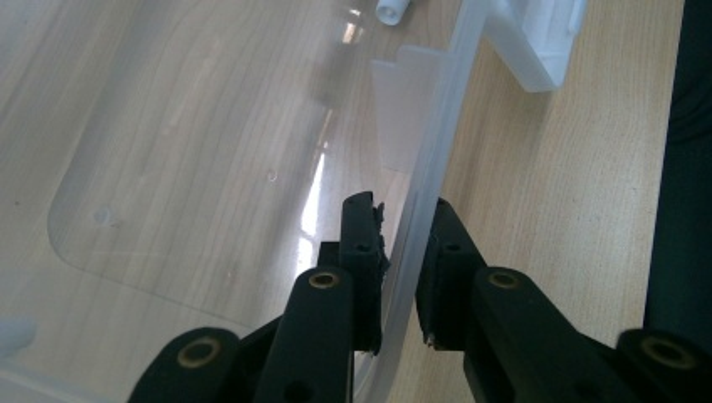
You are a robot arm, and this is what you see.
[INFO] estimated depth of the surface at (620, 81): 17.7 cm.
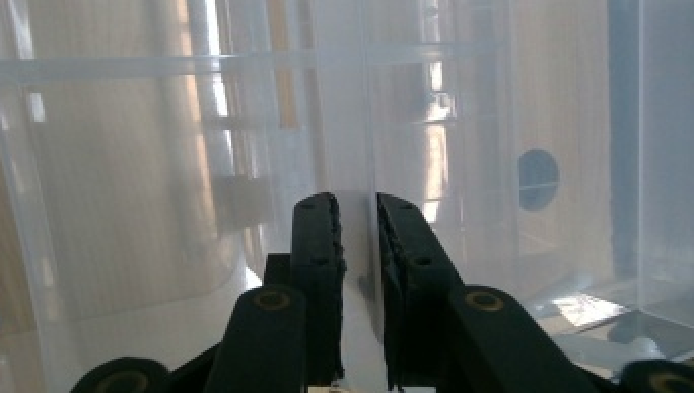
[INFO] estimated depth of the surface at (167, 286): 22.3 cm.
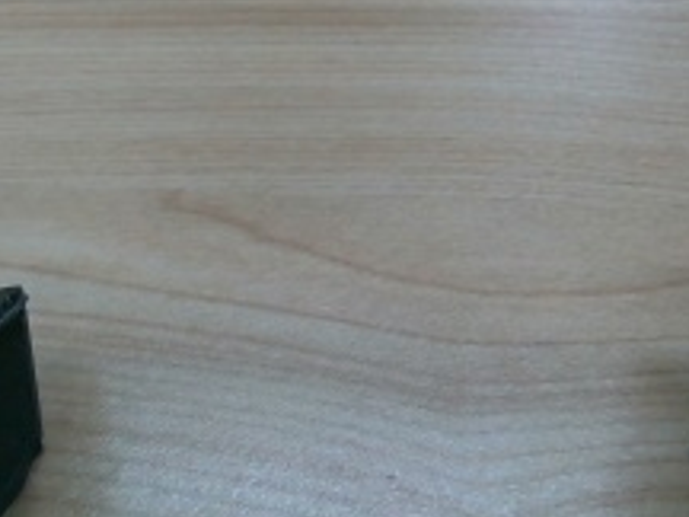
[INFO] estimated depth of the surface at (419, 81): 12.7 cm.
